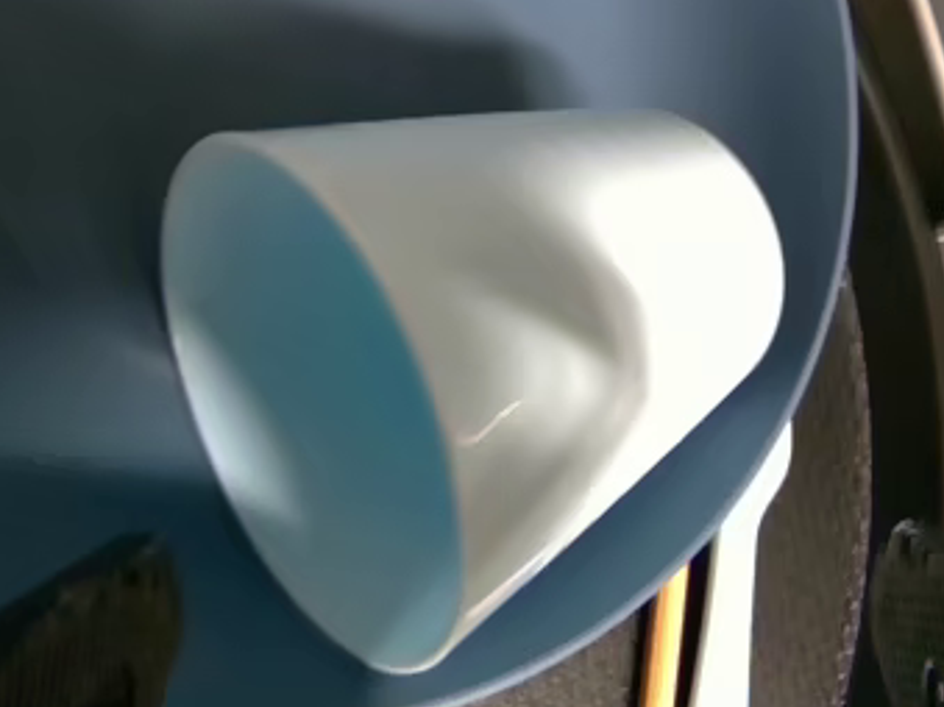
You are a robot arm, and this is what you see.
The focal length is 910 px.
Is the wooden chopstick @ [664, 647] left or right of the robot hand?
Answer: Right.
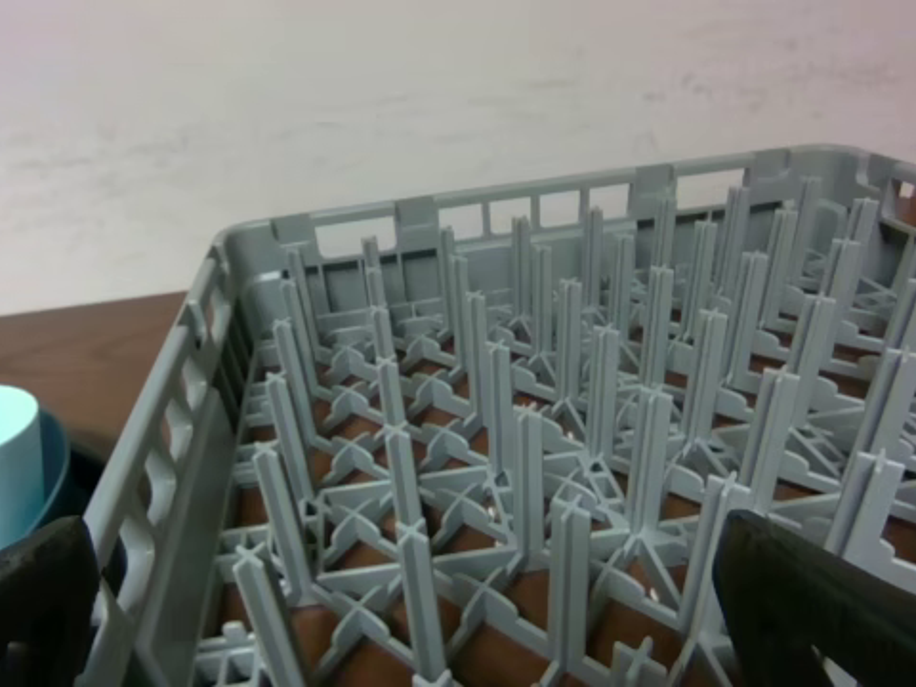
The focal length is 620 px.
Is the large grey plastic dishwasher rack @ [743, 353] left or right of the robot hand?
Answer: Right.
